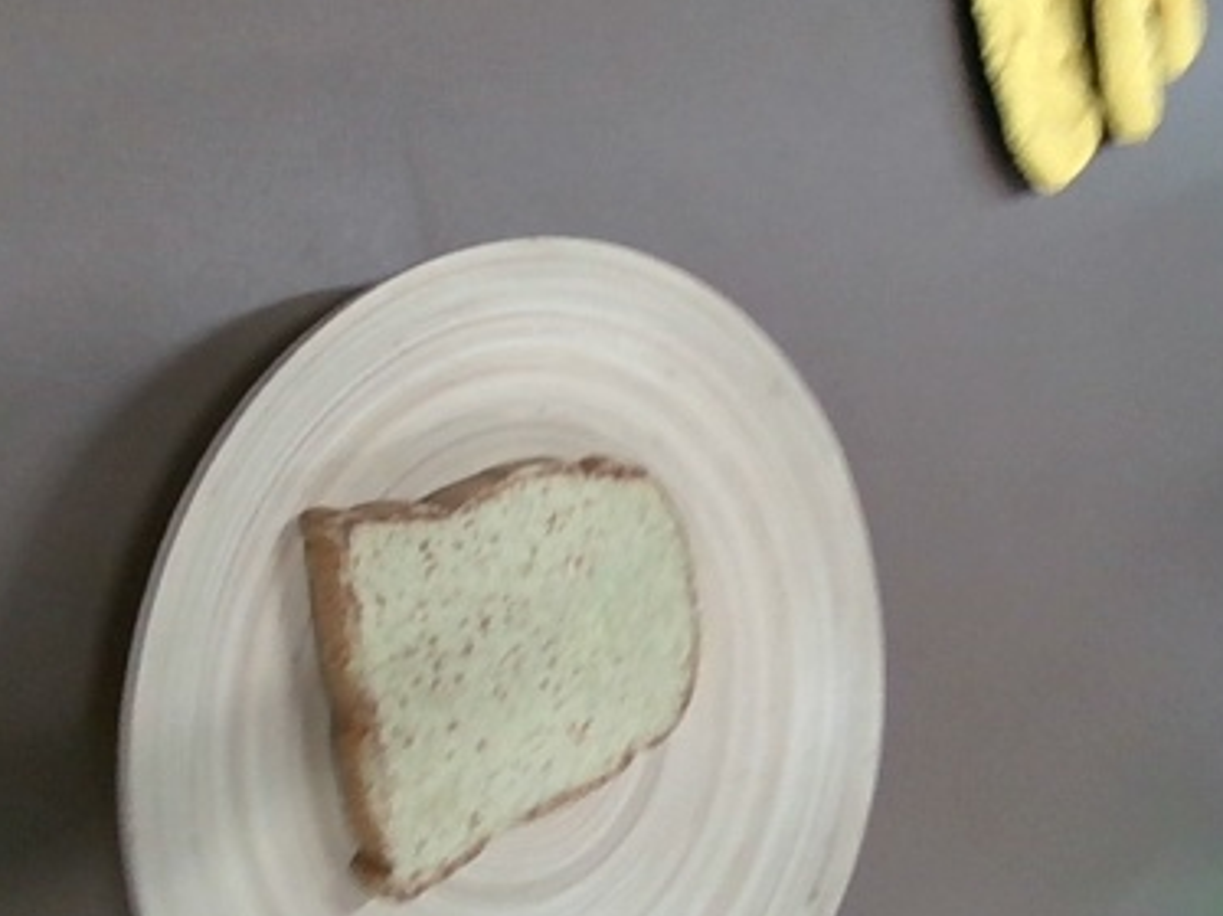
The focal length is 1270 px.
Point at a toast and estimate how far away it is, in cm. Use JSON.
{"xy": [508, 662], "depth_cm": 39.5}
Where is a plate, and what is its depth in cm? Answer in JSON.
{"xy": [465, 351], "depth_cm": 38.4}
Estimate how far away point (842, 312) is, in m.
0.558
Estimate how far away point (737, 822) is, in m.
0.478
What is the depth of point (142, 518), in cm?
35.5
